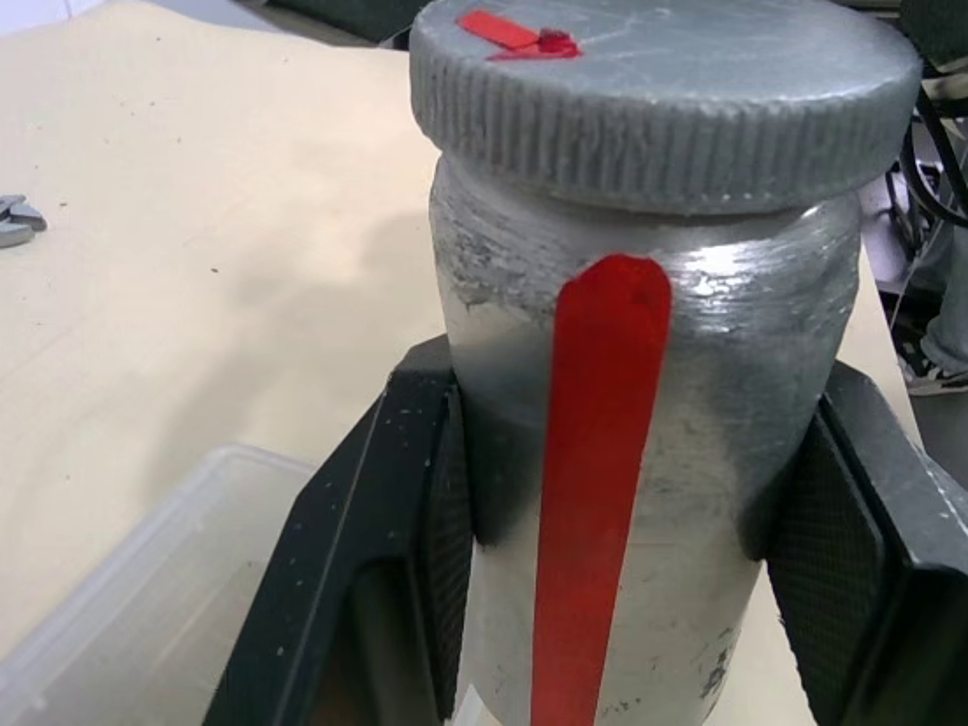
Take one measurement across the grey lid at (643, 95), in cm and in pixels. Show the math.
Physical size ≈ 4.3 cm
Opposite edges: (413, 86), (910, 106)
Size in pixels = √((910 − 413)² + (106 − 86)²) = 497 px
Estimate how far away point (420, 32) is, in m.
0.062
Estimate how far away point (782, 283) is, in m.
0.060
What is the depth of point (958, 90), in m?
0.265
